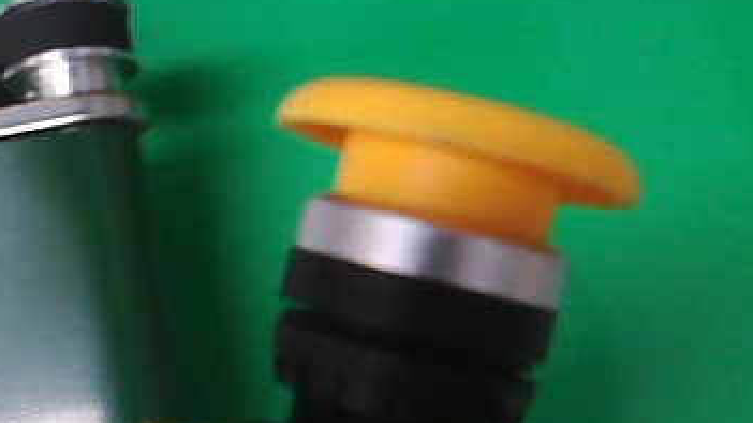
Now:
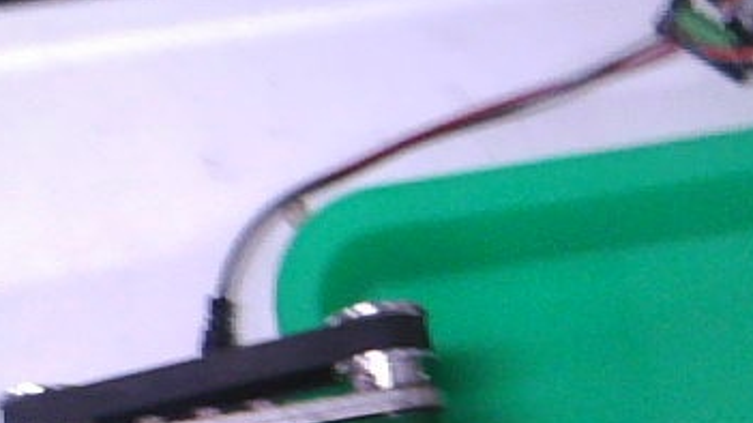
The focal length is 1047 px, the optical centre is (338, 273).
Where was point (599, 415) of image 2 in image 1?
hidden
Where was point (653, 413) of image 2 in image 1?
hidden
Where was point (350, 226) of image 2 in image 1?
out of view
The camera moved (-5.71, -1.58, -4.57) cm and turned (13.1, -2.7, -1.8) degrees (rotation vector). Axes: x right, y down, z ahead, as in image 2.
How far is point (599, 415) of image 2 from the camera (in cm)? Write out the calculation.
Match in image 1: hidden, so can't triangulate
Estimated depth ≈ 32.2 cm
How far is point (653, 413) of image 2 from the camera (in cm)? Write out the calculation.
Match in image 1: hidden, so can't triangulate
Estimated depth ≈ 32.2 cm
